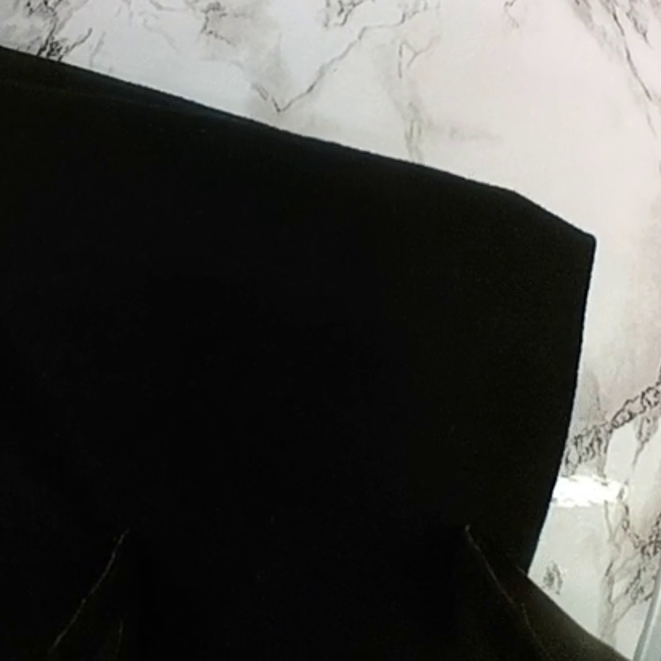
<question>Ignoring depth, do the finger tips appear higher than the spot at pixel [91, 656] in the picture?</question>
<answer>Yes</answer>
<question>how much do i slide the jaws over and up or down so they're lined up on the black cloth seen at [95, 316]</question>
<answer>0.042 m left, 0.037 m up</answer>
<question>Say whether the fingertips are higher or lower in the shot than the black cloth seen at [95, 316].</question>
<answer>Lower</answer>
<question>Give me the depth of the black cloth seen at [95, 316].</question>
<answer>Roughly 0.107 m</answer>
